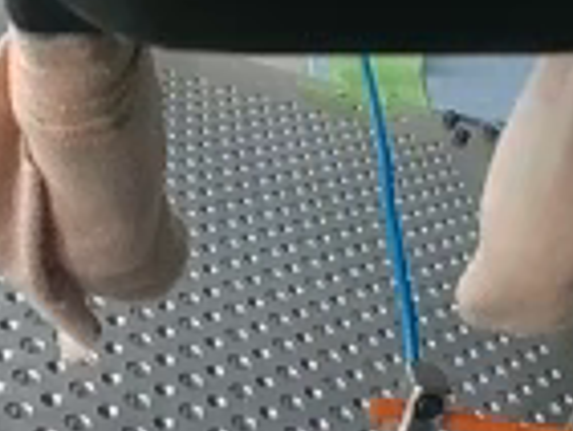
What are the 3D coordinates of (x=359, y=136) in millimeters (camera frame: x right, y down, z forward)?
(45, -49, 761)

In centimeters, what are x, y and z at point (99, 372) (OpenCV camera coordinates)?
(-6.8, 5.7, 45.0)

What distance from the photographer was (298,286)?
1.833 feet

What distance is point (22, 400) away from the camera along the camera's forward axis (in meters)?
0.420

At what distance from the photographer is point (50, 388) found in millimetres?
432

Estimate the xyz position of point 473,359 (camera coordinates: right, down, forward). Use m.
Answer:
(0.082, 0.063, 0.547)

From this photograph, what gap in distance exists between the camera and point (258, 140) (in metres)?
0.703

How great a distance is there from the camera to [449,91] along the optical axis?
0.877 meters

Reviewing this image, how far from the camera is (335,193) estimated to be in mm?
669

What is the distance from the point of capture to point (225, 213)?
1.976 ft

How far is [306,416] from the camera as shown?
1.530 ft

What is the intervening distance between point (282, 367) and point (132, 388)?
0.232 feet

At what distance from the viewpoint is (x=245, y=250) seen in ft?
1.878
